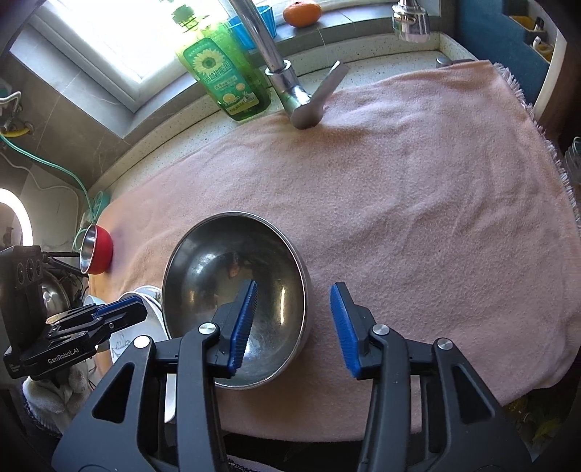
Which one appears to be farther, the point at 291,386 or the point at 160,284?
the point at 160,284

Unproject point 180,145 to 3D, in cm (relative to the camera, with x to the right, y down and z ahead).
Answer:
(-24.9, -18.9, 43.3)

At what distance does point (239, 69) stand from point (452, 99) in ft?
1.02

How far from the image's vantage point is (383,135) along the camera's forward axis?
0.23 m

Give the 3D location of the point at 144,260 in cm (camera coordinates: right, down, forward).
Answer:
(-23.9, 5.0, 30.4)

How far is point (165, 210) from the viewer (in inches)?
12.69

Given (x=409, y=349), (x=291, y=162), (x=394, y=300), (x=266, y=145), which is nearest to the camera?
(x=409, y=349)

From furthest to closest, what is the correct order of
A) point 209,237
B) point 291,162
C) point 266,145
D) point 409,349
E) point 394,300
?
point 266,145
point 291,162
point 209,237
point 394,300
point 409,349

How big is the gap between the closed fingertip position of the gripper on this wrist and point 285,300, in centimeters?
7.2

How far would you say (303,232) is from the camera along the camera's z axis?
9.02 inches

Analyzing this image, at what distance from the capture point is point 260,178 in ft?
0.88

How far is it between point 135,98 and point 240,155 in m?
0.46

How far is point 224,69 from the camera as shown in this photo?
264 millimetres

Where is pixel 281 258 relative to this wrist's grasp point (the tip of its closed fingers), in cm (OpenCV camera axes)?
(-1.0, -1.1, 6.9)

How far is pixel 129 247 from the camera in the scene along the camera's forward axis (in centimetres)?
33.7

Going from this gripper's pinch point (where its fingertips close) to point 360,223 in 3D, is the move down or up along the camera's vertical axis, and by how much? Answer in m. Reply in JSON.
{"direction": "up", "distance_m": 0.042}

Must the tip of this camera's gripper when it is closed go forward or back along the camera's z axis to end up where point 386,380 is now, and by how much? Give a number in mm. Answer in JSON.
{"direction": "back", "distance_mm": 77}

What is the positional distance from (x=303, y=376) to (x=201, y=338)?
0.531ft

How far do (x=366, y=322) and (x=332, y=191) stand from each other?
16.9 centimetres

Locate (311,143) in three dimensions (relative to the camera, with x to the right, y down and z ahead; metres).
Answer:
(0.023, -0.103, 0.256)

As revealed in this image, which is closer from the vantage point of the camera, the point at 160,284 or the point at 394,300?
the point at 394,300

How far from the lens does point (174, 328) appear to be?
0.577 ft

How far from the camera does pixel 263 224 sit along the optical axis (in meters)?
0.18

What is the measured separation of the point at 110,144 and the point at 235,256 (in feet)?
1.79

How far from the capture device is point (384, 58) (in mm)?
315

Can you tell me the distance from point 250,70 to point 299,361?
0.40 metres
